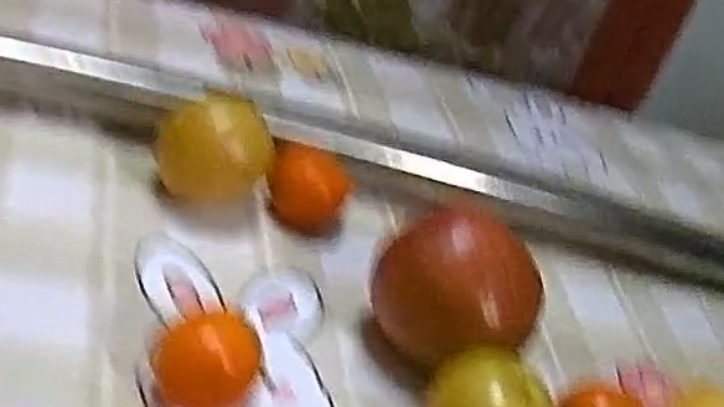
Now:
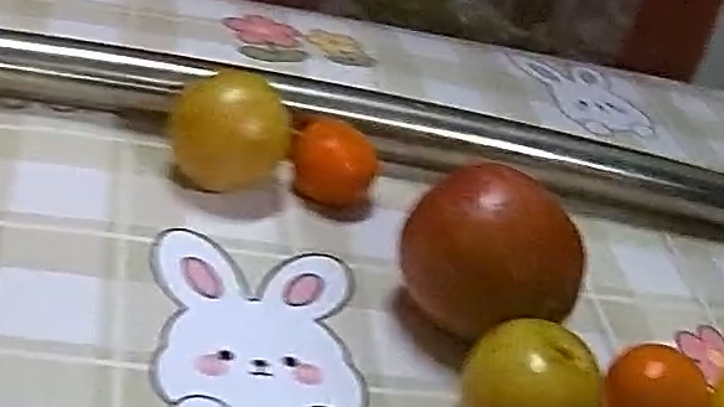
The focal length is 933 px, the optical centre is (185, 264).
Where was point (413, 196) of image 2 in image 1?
[383, 225]
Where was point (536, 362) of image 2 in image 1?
[495, 395]
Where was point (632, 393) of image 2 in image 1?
out of view
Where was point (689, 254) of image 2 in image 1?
[632, 291]
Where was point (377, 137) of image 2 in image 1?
[348, 161]
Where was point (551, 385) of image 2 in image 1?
out of view
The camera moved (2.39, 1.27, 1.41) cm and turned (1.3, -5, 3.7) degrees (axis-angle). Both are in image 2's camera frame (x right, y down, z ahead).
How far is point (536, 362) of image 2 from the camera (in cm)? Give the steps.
Match in image 1: (495, 395)
Lens distortion: too large to triangulate
Depth by eye: about 27.1 cm
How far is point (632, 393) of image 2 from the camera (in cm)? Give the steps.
Match in image 1: out of view, so can't triangulate
Depth by eye: about 29.6 cm
